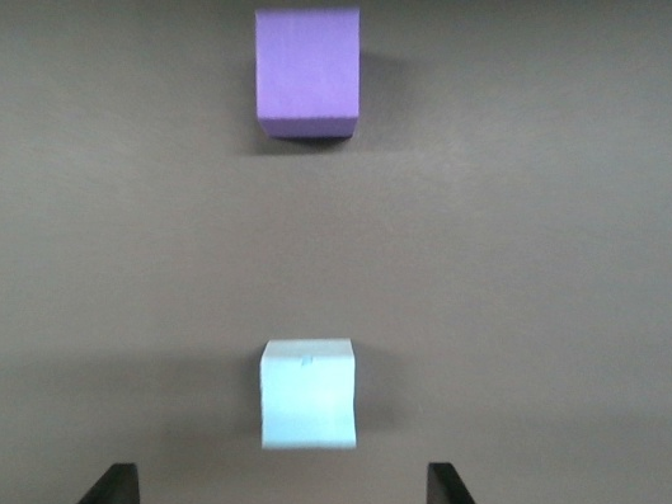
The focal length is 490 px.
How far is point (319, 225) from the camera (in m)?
0.36
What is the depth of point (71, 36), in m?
0.35
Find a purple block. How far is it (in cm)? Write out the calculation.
Location: (306, 45)
Opposite edges: (257, 72), (358, 72)
Apparent size = 358 - 257 = 101 px
Actual size ≈ 6.1 cm
Distance = focal length · actual size / apparent size = 490 · 6.1 / 101 = 29.6 cm
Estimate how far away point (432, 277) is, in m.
0.36
